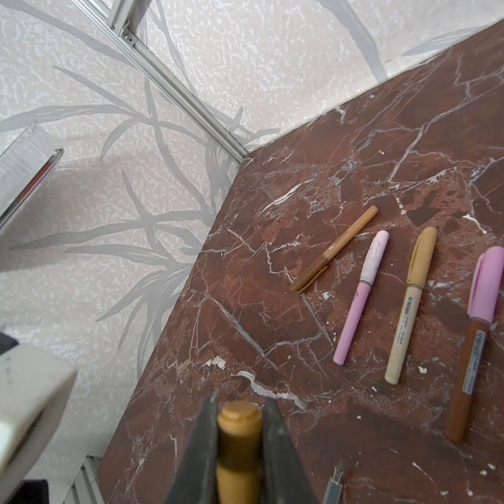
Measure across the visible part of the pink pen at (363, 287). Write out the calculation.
True size ≈ 13.9 cm
Opposite edges: (337, 363), (383, 230)
Apparent size = √((383 - 337)² + (363 - 230)²) = 141 px
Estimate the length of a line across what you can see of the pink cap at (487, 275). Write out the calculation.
True size ≈ 5.7 cm
Opposite edges: (478, 318), (494, 246)
Apparent size = √((494 - 478)² + (318 - 246)²) = 74 px
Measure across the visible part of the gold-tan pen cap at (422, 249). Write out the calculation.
True size ≈ 5.6 cm
Opposite edges: (414, 284), (429, 226)
Apparent size = √((429 - 414)² + (284 - 226)²) = 60 px
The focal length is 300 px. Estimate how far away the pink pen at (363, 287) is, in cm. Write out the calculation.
Distance from the camera = focal length × true size / apparent size = 300 × 13.9 / 141 = 29.6 cm
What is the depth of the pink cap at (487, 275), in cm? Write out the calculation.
Distance from the camera = focal length × true size / apparent size = 300 × 5.7 / 74 = 23.1 cm
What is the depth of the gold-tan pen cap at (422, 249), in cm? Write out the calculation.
Distance from the camera = focal length × true size / apparent size = 300 × 5.6 / 60 = 28.0 cm
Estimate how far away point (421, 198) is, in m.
0.32
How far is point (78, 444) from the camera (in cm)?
56.8
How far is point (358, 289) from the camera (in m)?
0.30
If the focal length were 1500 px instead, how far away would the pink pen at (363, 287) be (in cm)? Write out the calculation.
Distance from the camera = focal length × true size / apparent size = 1500 × 13.9 / 141 = 147.9 cm
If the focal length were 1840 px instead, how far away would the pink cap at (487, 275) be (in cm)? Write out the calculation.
Distance from the camera = focal length × true size / apparent size = 1840 × 5.7 / 74 = 141.7 cm
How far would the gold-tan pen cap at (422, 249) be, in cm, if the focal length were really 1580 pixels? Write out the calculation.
Distance from the camera = focal length × true size / apparent size = 1580 × 5.6 / 60 = 147.5 cm
